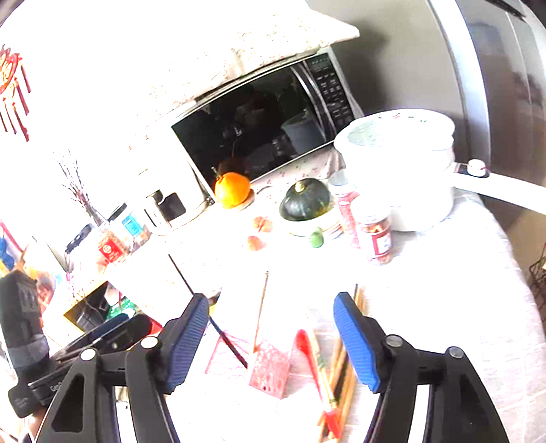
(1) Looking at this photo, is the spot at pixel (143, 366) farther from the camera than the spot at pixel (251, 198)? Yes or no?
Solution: no
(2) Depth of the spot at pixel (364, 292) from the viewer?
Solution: about 33.9 centimeters
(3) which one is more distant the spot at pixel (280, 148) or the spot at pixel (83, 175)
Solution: the spot at pixel (83, 175)
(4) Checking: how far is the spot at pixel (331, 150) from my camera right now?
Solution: about 63.5 centimeters
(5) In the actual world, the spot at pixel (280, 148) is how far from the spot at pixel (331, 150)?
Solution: about 16.1 centimeters
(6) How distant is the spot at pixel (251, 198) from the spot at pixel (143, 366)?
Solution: about 46.3 centimeters
